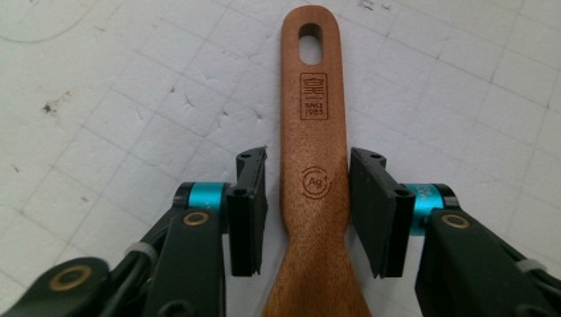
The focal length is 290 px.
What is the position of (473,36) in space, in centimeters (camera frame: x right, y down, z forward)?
(8.7, -5.5, 12.8)

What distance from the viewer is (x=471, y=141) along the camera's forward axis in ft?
0.382

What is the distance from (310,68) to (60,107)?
0.107m

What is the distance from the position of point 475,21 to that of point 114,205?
175 millimetres

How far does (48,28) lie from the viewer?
131mm

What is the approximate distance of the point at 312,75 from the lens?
0.378 feet

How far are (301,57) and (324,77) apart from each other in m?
0.018

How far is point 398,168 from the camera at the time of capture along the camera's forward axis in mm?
114

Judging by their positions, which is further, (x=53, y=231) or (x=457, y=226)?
(x=53, y=231)

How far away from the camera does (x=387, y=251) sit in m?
0.071

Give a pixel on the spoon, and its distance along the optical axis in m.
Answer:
[314,132], 0.110 m

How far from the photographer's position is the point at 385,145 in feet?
0.381

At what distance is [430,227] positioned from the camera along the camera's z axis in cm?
6.5

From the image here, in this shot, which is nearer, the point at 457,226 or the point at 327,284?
the point at 457,226

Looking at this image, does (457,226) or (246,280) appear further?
(246,280)

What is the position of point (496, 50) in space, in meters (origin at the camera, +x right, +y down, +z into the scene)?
(0.096, -0.048, 0.127)

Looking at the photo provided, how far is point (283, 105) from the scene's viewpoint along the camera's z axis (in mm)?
114

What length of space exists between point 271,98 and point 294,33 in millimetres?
29
